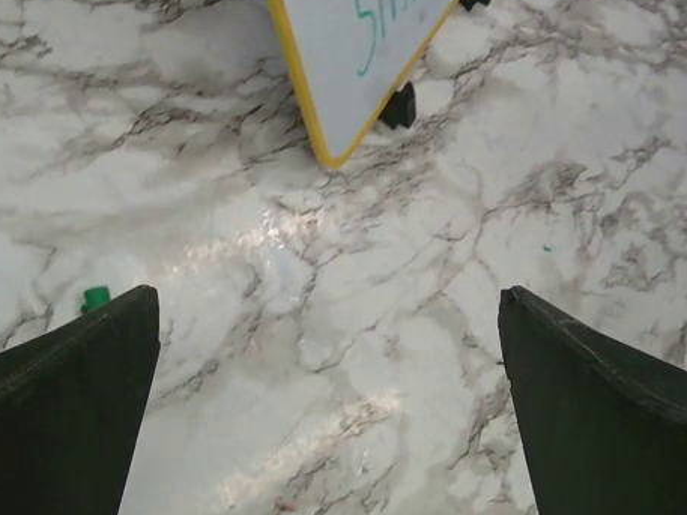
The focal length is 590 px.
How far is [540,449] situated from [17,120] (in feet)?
0.898

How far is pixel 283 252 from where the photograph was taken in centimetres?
33.4

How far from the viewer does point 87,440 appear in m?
0.108

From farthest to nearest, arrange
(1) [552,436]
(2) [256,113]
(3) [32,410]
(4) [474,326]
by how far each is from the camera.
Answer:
(4) [474,326] > (2) [256,113] > (1) [552,436] > (3) [32,410]

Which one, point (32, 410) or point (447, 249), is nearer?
point (32, 410)

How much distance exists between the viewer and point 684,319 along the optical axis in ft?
1.673

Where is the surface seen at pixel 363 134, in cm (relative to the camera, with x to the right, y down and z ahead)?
(1.2, -7.5, 35.3)

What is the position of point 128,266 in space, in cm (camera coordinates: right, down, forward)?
(-10.6, 0.4, 29.2)

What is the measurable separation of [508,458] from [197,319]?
0.724ft

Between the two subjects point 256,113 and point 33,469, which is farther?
point 256,113

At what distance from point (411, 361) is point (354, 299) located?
53mm

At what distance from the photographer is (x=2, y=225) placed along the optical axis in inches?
10.57

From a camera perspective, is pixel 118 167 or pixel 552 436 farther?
pixel 118 167

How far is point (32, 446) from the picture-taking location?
91mm

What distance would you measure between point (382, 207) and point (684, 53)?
1.514ft

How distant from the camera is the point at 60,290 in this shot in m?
0.275

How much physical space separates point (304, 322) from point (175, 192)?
3.91 inches

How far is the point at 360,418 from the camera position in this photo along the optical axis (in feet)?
1.108

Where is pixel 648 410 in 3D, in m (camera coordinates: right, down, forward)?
(0.038, 0.019, 0.074)

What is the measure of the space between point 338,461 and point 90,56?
0.830ft

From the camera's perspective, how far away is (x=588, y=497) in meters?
0.094

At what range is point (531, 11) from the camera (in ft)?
1.625

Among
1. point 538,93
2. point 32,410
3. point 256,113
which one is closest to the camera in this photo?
point 32,410
